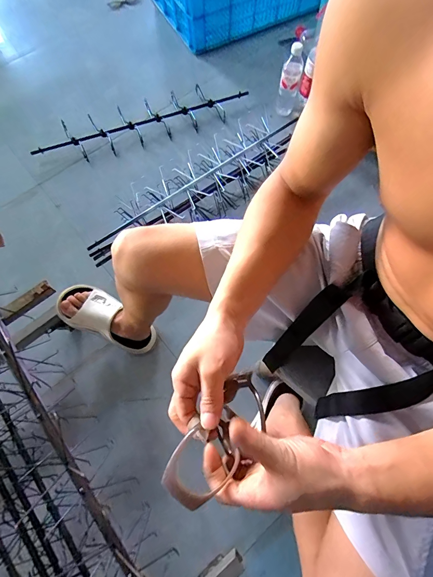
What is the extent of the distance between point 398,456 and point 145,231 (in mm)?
373

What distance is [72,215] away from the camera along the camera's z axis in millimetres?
921

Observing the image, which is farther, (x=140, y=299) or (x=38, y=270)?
(x=38, y=270)

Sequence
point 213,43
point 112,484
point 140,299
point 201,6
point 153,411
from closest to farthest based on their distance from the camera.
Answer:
point 140,299 → point 112,484 → point 153,411 → point 201,6 → point 213,43

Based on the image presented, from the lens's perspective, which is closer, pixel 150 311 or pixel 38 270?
pixel 150 311

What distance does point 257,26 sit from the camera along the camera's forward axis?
1196 mm

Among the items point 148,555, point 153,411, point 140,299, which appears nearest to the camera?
point 140,299

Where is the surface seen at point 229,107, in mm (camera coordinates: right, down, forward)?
(43, -609, 1053)

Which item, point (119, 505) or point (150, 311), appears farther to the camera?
point (119, 505)

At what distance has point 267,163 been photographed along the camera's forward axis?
0.923m

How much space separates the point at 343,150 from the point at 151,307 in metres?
0.378

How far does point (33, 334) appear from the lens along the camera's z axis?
727 mm

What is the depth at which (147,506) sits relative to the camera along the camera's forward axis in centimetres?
68.5

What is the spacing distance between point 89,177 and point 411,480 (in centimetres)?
103.2

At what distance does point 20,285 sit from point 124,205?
0.347m

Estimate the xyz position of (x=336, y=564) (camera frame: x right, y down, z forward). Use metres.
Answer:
(0.142, 0.327, 0.372)

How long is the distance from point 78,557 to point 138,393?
32.3 centimetres

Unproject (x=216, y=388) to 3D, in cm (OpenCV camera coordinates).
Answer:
(0.0, 9.9, 31.0)

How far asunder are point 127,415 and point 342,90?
75.7cm

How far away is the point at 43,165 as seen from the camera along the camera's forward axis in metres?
0.968

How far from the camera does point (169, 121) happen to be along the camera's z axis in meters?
1.026

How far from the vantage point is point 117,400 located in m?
0.758

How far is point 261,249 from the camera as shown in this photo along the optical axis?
0.368 m
